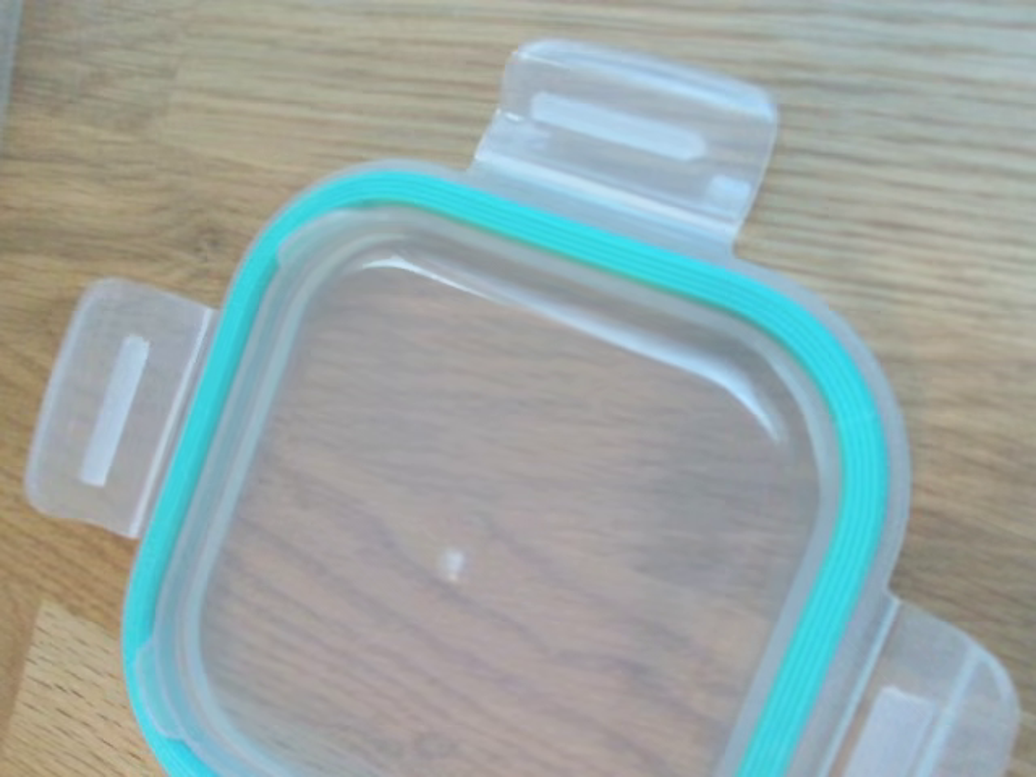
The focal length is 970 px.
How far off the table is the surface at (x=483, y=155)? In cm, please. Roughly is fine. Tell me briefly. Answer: It's 0 cm up.
